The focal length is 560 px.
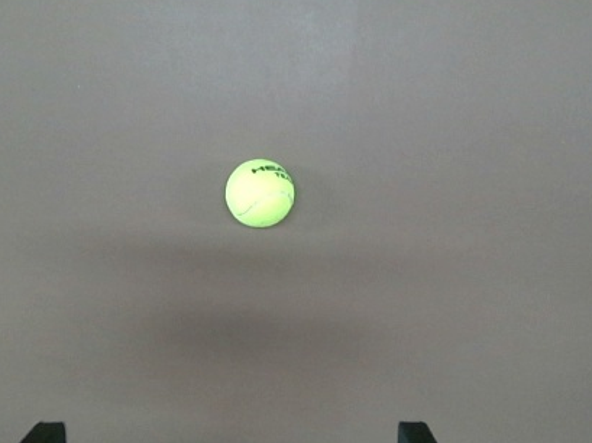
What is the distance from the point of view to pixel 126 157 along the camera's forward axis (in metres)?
0.563

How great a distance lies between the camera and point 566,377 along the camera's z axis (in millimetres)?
622

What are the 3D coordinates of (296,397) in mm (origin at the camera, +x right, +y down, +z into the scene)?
(-1, 193, 616)

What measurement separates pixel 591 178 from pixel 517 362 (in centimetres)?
20.9

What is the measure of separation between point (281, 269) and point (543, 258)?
0.274m

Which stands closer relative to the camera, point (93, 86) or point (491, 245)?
point (93, 86)

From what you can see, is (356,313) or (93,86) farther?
(356,313)

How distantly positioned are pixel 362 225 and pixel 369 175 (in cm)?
5.1

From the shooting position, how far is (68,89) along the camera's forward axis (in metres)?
0.549

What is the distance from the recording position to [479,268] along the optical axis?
0.597 meters

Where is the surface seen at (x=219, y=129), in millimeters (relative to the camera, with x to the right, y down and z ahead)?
(-78, -92, 562)

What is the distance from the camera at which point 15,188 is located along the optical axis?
22.20 inches

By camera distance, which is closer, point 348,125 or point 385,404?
point 348,125

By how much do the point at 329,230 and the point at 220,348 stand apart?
0.172 m

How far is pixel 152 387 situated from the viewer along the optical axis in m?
0.608

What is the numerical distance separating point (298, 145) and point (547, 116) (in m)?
0.251

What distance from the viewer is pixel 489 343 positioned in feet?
2.009

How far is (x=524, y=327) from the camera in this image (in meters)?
0.610

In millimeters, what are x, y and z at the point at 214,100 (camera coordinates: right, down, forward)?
(-81, -121, 557)

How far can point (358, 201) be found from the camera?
580mm

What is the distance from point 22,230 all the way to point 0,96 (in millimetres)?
139
